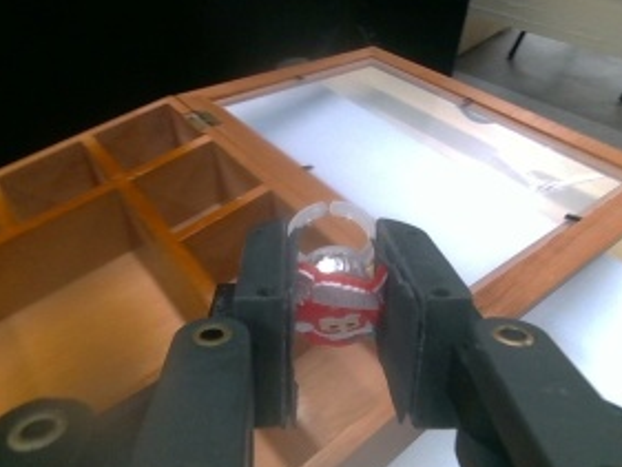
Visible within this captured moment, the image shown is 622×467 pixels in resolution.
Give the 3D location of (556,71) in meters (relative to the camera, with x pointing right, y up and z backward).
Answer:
(0.897, 0.592, -1.789)

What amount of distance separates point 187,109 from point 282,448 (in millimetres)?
225

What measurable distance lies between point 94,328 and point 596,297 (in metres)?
0.264

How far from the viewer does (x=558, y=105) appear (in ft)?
5.382

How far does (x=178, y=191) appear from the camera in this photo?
0.295 meters

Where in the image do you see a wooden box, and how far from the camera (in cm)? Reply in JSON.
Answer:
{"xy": [40, 297], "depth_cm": 27.3}

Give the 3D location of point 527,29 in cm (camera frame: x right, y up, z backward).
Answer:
(64.7, 61.0, -145.7)

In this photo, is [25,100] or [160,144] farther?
[25,100]

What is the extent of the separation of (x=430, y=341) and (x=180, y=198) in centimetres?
25.0

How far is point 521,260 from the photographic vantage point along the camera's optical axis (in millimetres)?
222

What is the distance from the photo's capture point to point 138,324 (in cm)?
25.7

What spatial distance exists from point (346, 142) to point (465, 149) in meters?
0.084

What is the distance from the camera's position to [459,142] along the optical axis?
1.106ft

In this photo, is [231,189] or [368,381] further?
[231,189]

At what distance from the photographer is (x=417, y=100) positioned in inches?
14.89

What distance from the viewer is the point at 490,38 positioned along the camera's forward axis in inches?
79.26

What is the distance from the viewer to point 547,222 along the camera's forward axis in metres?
0.258

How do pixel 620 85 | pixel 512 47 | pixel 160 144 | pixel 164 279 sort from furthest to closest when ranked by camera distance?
pixel 512 47 → pixel 620 85 → pixel 160 144 → pixel 164 279
